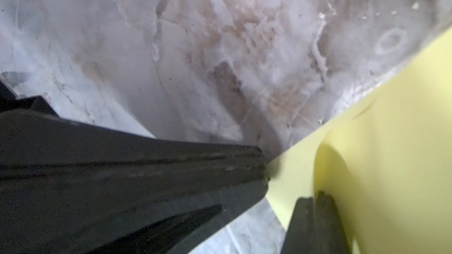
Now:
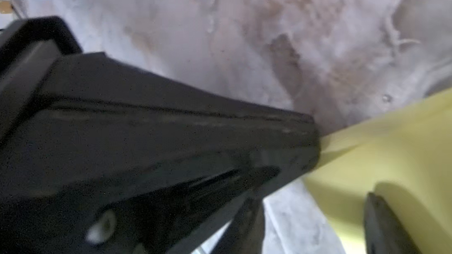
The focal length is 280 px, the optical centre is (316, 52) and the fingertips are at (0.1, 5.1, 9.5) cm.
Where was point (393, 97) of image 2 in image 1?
[326, 120]
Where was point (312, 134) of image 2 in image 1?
[257, 168]
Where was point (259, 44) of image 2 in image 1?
[203, 72]
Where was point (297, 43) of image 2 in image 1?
[238, 70]
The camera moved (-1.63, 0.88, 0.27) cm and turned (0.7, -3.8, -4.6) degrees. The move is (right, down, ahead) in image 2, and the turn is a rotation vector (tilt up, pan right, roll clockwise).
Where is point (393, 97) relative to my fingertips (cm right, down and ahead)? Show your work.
In image 1: (326, 120)
Lens distortion: small
Corrected for the turn = (326, 120) rotated by (-0.7, 3.8, 4.6) degrees = (339, 125)
Disparity in x = 339 - 393 = -54 px
Pixels from centre = 339 - 316 = 23 px
Depth = (focal length * move right - pixels from centre * move ahead) / disparity = (280 * (-1.63) - 23 * 0.27) / (-54) = (-456.4 - 6.21) / (-54) = -462.61 / (-54) = 8.6 cm
Right of the camera = (x - centre x) * depth / focal length = (393 - 316) * 8.6 / 280 = 2.4 cm
Down from the camera = (y - centre y) * depth / focal length = (97 - 52) * 8.6 / 280 = 1.4 cm
From the fingertips = (right, down, depth) - fingertips = (2.4, 1.4, 8.6) - (0.1, 5.1, 9.5) = (2.3, -3.7, -0.9) cm
Between the fingers? no
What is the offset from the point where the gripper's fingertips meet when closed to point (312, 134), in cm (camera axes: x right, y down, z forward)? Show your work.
In image 1: (257, 168)
Lens distortion: small
Corrected for the turn = (257, 168) rotated by (-0.7, 3.8, 4.6) degrees = (267, 166)
Disparity in x = 267 - 312 = -45 px
Pixels from centre = 267 - 316 = -49 px
Depth = (focal length * move right - pixels from centre * move ahead) / disparity = (280 * (-1.63) - (-49) * 0.27) / (-45) = (-456.4 - (-13.23)) / (-45) = -443.17 / (-45) = 9.8 cm
Right of the camera: about -0.1 cm
Down from the camera: about 2.7 cm
From the fingertips = (right, down, depth) - fingertips = (-0.1, 2.7, 9.8) - (0.1, 5.1, 9.5) = (-0.2, -2.4, 0.3) cm
Between the fingers? no
